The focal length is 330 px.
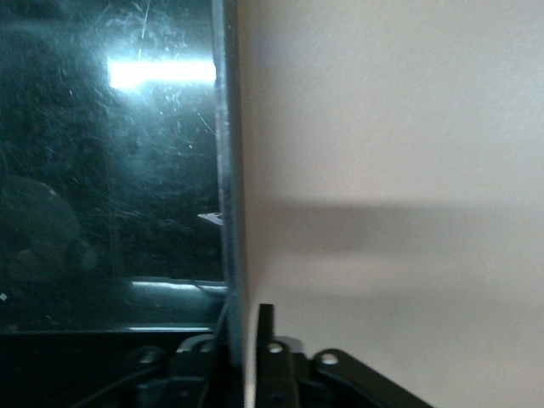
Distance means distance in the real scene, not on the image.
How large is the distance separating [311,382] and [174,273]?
0.129 m

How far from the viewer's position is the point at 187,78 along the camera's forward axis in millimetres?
190

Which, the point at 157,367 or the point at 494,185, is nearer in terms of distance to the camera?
the point at 157,367

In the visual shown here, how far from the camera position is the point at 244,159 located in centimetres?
19.6

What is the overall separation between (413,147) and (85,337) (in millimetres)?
236

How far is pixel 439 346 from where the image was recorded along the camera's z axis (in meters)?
0.209

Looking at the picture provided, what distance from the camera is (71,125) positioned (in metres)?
0.196

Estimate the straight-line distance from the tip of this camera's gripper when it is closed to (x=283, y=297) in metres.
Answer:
0.046

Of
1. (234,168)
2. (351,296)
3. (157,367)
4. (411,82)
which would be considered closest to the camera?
(157,367)

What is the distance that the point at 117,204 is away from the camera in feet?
0.670

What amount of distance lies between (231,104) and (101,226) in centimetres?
12.2

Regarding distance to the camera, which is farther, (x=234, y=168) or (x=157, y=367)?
(x=234, y=168)

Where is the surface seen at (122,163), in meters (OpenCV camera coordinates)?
(-0.092, -0.025, 0.200)

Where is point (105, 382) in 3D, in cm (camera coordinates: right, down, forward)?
(-5.1, 5.4, 9.9)

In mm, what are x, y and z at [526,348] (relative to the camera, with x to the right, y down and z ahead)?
(160, 91, 207)

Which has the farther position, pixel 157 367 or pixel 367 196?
pixel 367 196

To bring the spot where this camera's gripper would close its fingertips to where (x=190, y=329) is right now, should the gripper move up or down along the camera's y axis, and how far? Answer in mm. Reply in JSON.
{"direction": "down", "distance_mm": 21}

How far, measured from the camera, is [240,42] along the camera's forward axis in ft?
0.605

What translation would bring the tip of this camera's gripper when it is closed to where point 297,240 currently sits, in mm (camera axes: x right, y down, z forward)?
(25, -38, 37)

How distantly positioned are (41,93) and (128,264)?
11.5cm

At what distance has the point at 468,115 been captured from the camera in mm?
186

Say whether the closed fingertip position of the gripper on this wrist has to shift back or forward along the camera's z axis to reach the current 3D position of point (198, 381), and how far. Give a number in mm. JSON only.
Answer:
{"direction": "back", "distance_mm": 70}

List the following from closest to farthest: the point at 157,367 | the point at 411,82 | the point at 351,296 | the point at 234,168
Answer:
the point at 157,367
the point at 234,168
the point at 411,82
the point at 351,296

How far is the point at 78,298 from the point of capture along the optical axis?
21.4 centimetres

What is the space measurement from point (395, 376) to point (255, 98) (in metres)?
0.197

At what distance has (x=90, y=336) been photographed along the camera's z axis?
212mm
